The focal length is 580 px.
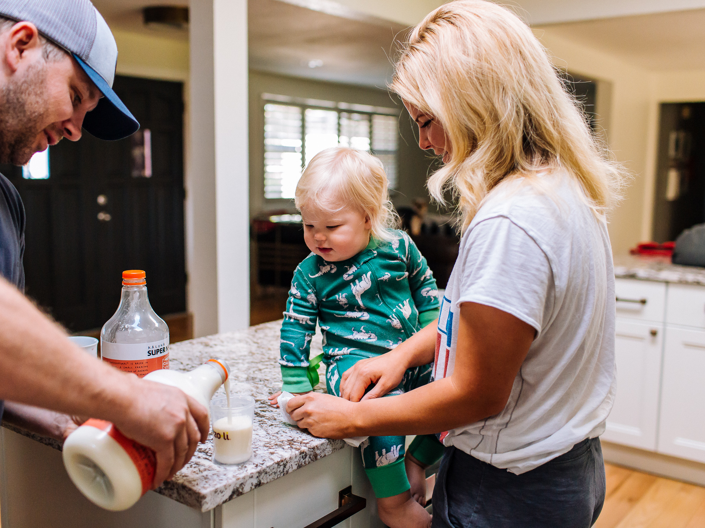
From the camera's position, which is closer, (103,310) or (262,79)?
(103,310)

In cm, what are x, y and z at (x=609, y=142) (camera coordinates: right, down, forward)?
(240, -114, 546)

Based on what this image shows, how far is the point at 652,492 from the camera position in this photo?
2.55 m

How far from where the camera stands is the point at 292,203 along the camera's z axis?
8.00 m

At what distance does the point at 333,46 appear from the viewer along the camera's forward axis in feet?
19.4

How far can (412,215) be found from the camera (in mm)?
6430

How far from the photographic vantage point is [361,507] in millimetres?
1027

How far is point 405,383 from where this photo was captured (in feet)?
3.80

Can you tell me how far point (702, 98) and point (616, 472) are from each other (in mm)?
5147

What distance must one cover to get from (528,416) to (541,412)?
2cm

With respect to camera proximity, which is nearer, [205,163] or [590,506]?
[590,506]

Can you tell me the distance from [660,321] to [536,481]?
6.90 feet

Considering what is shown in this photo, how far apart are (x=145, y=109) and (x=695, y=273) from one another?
15.6 feet

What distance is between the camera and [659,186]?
655 cm

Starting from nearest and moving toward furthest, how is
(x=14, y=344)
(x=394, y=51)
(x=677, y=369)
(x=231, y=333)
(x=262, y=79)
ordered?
1. (x=14, y=344)
2. (x=231, y=333)
3. (x=677, y=369)
4. (x=394, y=51)
5. (x=262, y=79)

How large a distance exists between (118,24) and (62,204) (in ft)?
5.35

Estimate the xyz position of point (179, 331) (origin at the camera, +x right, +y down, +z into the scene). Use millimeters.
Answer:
(-1566, 612, 5260)

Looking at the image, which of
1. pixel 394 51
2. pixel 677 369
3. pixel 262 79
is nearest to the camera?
pixel 677 369

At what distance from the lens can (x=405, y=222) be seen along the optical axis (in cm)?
634

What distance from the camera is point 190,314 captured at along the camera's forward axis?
5893 millimetres

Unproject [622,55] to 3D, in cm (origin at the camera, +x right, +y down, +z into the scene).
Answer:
(248, -192, 539)

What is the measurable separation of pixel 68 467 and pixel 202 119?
7.03 ft

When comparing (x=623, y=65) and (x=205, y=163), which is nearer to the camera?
(x=205, y=163)
